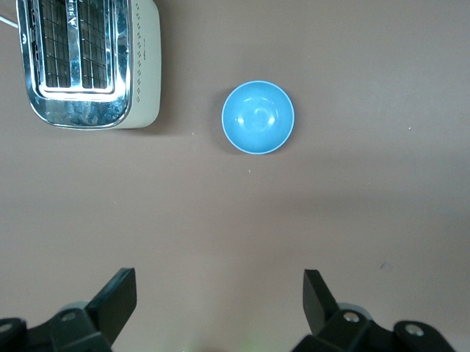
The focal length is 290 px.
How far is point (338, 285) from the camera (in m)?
0.65
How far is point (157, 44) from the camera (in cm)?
51.2
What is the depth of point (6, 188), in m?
0.61
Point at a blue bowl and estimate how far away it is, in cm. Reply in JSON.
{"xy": [258, 109], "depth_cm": 56.0}
